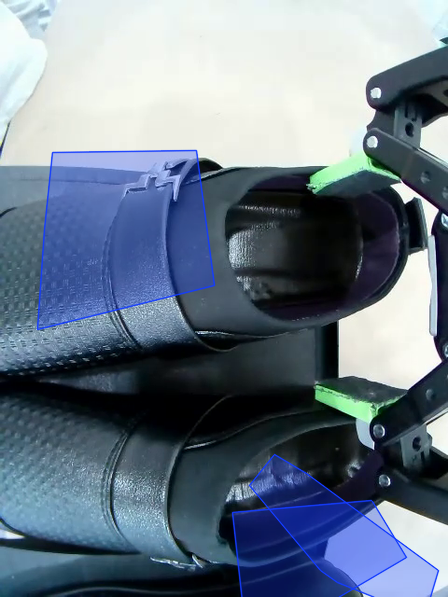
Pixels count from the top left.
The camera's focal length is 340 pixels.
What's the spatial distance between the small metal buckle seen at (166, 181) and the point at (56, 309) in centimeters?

approximately 6cm

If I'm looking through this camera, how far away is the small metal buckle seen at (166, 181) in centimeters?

approximately 11cm

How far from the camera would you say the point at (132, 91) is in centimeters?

approximately 29cm

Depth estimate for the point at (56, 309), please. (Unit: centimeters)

approximately 12cm

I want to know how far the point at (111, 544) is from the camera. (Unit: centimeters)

approximately 11cm

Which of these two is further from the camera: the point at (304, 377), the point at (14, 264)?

the point at (304, 377)

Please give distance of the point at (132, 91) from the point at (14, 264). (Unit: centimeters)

approximately 26cm

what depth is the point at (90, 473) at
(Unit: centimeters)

approximately 10cm

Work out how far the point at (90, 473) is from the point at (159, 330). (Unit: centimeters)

approximately 6cm

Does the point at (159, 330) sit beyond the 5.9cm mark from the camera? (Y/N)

Y

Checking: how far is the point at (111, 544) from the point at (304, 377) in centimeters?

approximately 15cm

